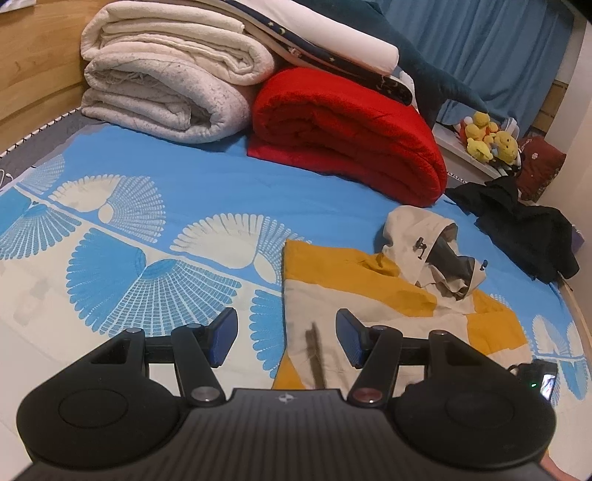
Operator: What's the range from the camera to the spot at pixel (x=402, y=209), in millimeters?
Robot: That's 581 millimeters.
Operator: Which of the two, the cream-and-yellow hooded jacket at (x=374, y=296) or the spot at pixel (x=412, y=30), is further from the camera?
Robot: The spot at pixel (x=412, y=30) sits farther back.
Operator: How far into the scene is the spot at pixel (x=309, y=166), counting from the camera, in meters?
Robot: 0.697 meters, roughly.
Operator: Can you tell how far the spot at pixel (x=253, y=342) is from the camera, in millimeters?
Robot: Depth: 338 millimeters.
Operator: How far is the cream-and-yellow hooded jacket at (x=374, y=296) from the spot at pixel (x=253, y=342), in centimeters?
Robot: It's about 19.0 centimeters.
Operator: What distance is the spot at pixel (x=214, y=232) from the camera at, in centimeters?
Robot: Its depth is about 45.6 centimeters.
